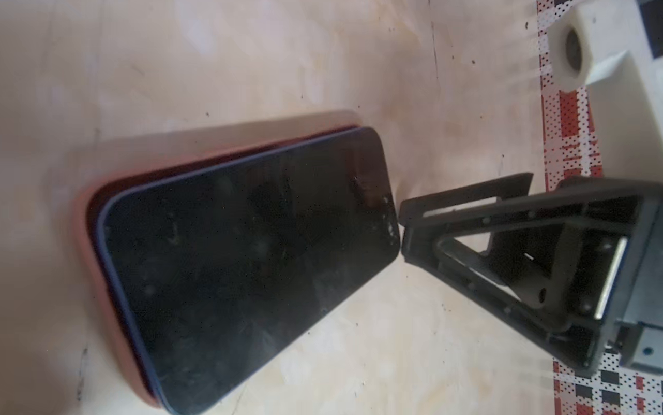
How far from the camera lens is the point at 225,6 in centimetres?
14.9

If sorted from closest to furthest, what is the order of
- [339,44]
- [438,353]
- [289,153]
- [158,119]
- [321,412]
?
[158,119], [289,153], [321,412], [339,44], [438,353]

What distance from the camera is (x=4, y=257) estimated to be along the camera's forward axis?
8.7 centimetres

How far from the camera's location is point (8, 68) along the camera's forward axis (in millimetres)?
92

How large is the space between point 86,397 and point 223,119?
10.4 cm

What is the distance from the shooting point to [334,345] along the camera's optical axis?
0.182 metres

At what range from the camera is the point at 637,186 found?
0.405 feet

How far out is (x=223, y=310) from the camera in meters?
0.115

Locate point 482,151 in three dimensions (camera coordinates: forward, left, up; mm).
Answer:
(360, -145, 49)

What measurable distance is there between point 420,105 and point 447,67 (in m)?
0.063

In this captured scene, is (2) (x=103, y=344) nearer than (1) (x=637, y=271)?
Yes

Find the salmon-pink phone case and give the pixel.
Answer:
(114, 320)

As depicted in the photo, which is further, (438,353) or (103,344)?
(438,353)

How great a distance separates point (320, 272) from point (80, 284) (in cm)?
8.9

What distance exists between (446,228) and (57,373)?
14.5 centimetres

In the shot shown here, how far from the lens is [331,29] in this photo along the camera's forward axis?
0.654ft

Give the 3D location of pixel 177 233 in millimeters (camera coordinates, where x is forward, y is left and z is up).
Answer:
(105, 49, -8)

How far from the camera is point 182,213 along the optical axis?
0.108 metres
